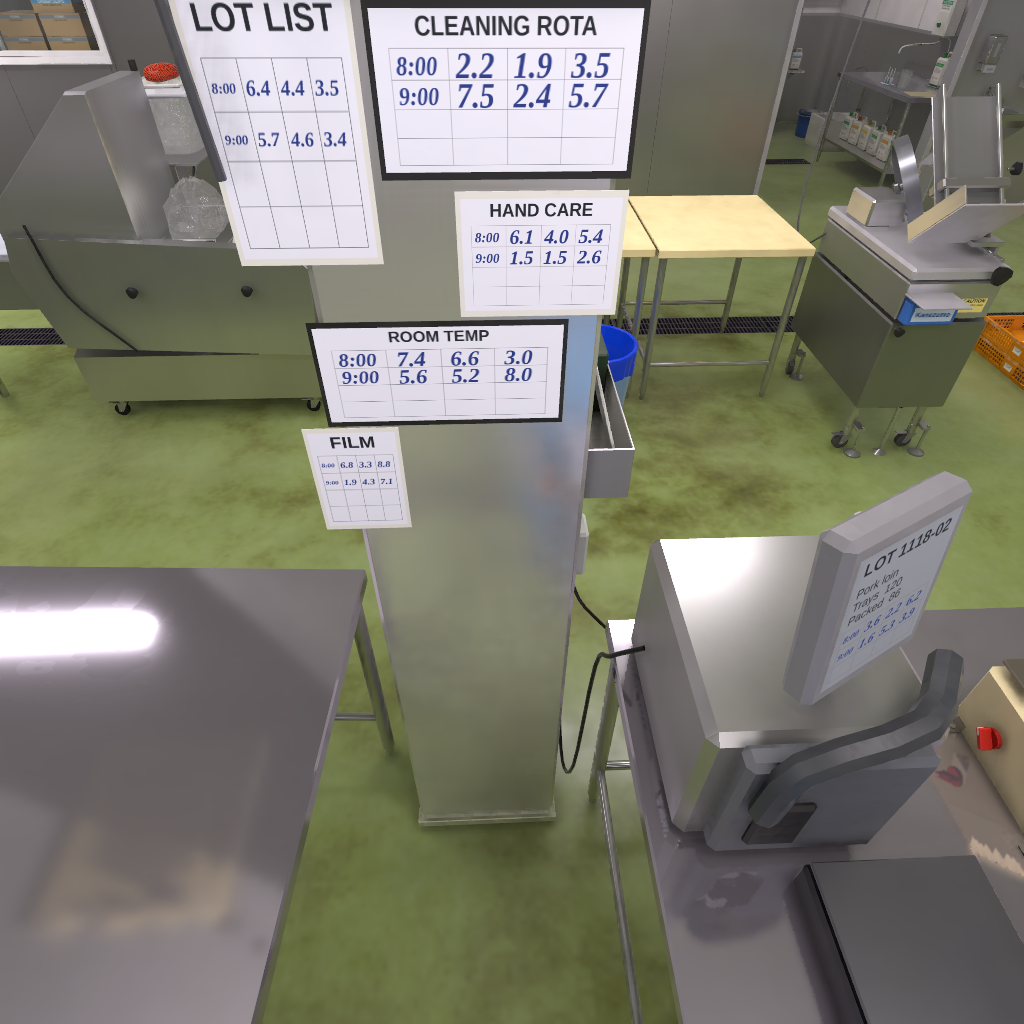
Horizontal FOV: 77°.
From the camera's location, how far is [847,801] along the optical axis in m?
0.894

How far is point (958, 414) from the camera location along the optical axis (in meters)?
3.436

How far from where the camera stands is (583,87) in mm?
666

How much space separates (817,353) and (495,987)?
3124mm

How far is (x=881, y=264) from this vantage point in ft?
9.182

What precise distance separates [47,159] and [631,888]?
3341 mm

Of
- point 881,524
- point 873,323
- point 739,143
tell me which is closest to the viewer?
point 881,524

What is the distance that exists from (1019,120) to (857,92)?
10.675 ft

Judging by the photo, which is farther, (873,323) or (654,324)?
(654,324)

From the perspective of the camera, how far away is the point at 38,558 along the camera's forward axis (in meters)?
2.619

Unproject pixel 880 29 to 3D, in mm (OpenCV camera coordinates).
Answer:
(4160, -5447, 7241)

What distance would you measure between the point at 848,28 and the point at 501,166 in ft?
32.649

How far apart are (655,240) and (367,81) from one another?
2689 mm

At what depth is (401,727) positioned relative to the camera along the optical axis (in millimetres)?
2063

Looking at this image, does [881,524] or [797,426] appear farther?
[797,426]

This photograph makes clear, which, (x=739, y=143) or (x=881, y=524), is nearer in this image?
(x=881, y=524)

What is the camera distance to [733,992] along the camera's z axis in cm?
89.3

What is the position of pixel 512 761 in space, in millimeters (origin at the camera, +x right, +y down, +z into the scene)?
(1, 630, 1620)

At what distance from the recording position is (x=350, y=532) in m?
2.739

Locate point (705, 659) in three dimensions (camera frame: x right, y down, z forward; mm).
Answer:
(286, 218, 947)

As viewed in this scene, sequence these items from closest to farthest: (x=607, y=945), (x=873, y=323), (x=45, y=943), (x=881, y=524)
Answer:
(x=881, y=524) → (x=45, y=943) → (x=607, y=945) → (x=873, y=323)

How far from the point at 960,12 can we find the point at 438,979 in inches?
334.37

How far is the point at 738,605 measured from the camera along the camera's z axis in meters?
1.024
